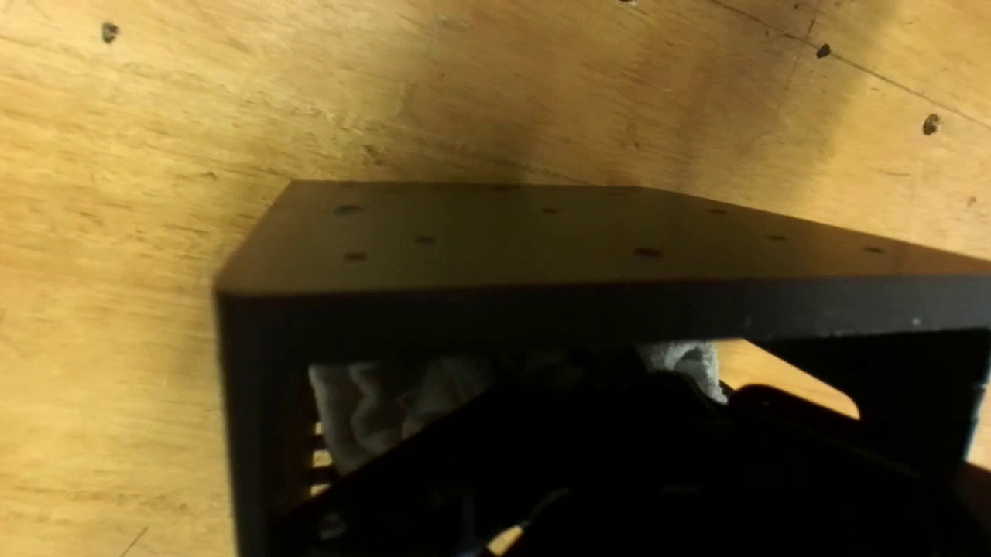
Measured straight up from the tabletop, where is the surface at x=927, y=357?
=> 11.7 centimeters
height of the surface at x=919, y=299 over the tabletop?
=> 13.7 centimeters
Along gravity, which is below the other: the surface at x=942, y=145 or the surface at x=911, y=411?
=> the surface at x=942, y=145
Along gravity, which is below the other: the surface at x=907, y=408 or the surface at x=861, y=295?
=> the surface at x=907, y=408
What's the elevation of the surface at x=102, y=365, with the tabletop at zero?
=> 0.0 centimeters
